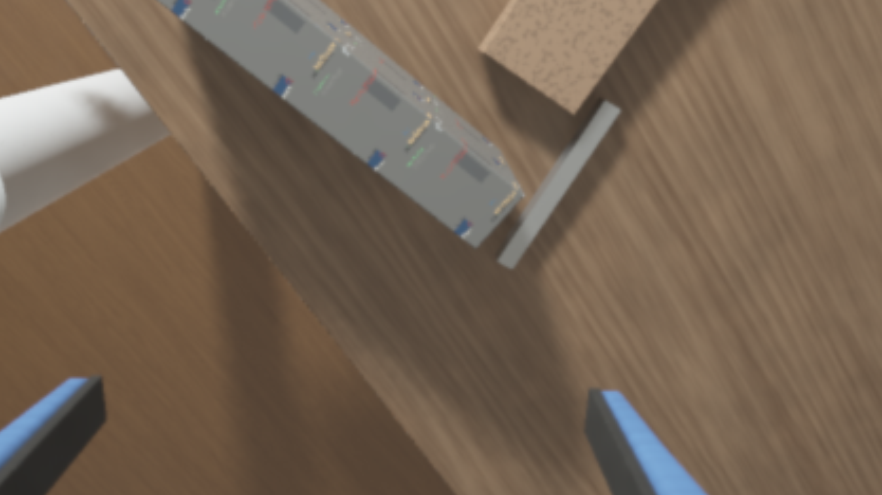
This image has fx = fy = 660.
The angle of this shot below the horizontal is 69°.
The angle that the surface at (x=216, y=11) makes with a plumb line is 90°.
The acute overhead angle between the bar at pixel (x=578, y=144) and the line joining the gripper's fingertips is 61°.
